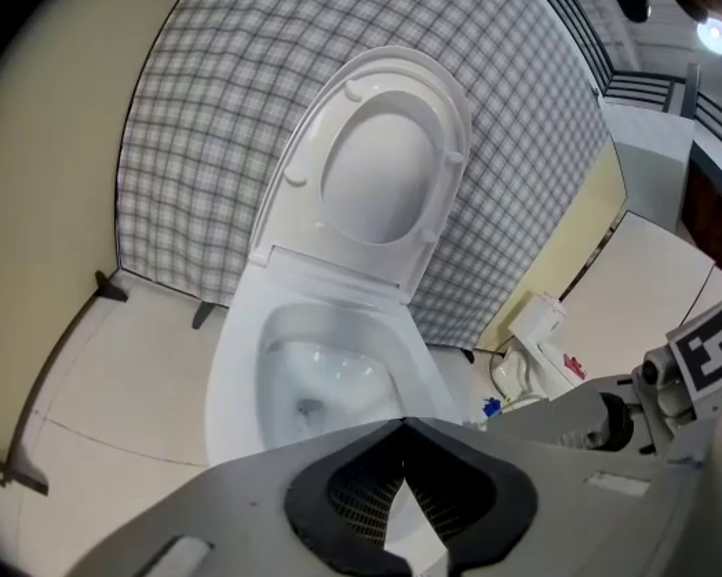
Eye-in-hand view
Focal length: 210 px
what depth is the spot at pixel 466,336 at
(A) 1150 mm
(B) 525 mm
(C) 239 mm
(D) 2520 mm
(A)
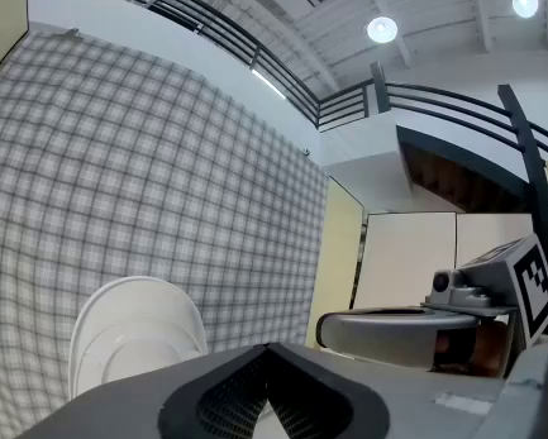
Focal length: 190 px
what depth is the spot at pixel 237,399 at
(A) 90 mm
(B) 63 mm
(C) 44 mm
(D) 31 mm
(B)
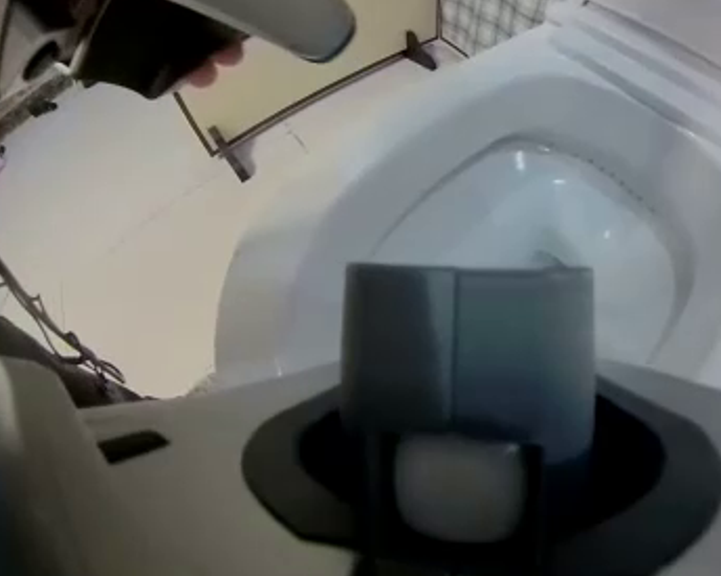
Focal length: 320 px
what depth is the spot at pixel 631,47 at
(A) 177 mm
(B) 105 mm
(A)
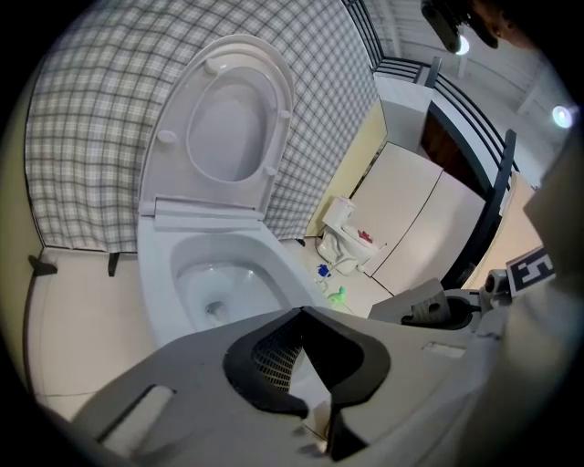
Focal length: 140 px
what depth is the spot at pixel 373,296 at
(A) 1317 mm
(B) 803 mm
(A)
